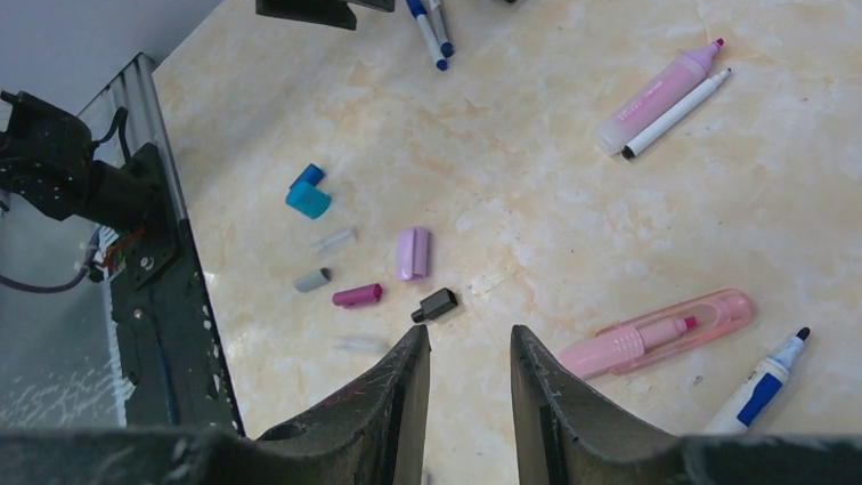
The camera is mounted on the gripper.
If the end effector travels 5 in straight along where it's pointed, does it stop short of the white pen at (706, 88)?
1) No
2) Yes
2
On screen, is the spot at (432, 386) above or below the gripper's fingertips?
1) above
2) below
2
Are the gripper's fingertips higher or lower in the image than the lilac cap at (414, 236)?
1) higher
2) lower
2
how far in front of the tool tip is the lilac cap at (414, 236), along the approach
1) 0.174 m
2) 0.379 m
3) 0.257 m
1
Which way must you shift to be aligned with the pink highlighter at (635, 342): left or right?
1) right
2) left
1
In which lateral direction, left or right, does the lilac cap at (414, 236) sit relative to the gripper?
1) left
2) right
1
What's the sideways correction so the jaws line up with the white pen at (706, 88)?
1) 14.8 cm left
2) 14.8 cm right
2
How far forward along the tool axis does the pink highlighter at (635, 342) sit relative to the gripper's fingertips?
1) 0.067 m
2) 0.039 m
1
